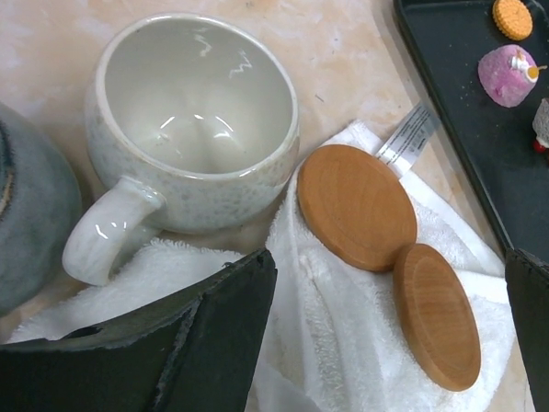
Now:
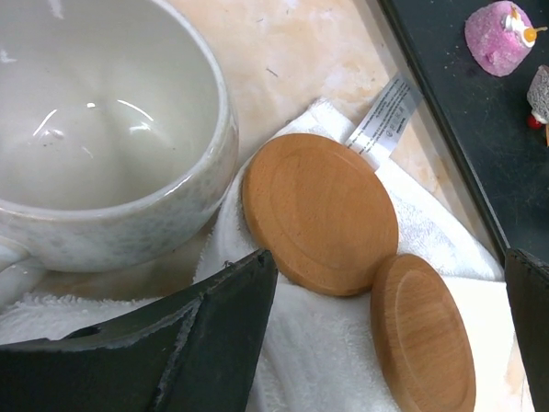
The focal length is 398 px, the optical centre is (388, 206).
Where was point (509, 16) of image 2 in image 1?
[515, 57]
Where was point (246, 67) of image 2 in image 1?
[300, 94]
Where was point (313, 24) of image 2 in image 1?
[352, 62]
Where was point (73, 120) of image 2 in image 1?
[176, 127]
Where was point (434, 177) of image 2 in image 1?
[449, 188]
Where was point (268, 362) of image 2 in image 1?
[317, 300]
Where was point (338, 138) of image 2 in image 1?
[370, 151]
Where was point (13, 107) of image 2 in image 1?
[143, 115]
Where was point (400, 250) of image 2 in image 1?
[418, 241]
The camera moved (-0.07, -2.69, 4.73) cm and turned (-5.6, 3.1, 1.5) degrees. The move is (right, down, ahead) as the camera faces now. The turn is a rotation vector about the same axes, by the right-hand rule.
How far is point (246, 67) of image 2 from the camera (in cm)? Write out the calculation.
In image 1: (300, 94)
Lens distortion: small
With the camera's turn undone = (300, 94) rotated by (5.6, -3.1, -1.5) degrees = (270, 52)
Shift in x = 270 - 246 = 24 px
Pixels from centre = 270 - 388 = -118 px
Depth = (focal length × move right - pixels from centre × move ahead) / shift = (398 × (-0.07) - (-118) × 4.73) / 24 = (-27.86 - (-558.14)) / 24 = 530.28 / 24 = 22.1 cm
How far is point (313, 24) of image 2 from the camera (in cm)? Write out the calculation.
In image 1: (352, 62)
Lens distortion: small
With the camera's turn undone = (352, 62) rotated by (5.6, -3.1, -1.5) degrees = (324, 16)
Shift in x = 324 - 313 = 11 px
Pixels from centre = 324 - 388 = -64 px
Depth = (focal length × move right - pixels from centre × move ahead) / shift = (398 × (-0.07) - (-64) × 4.73) / 11 = (-27.86 - (-302.72)) / 11 = 274.86 / 11 = 25.0 cm
